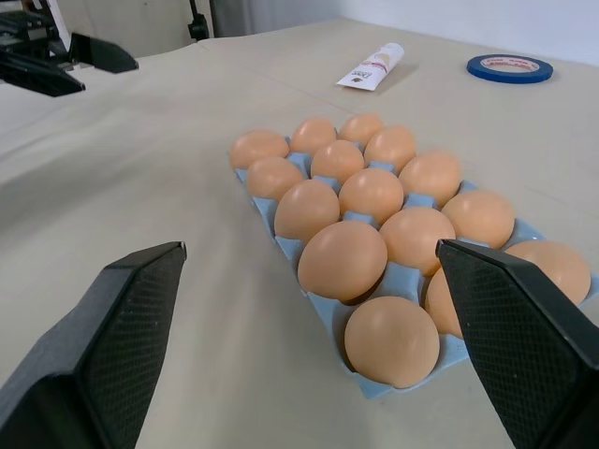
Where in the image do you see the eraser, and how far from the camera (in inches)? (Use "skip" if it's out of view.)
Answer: skip
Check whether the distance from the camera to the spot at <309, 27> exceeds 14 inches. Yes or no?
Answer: yes
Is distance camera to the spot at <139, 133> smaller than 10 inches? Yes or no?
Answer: no
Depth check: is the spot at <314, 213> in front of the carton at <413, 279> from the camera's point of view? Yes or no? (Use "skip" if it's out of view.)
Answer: no
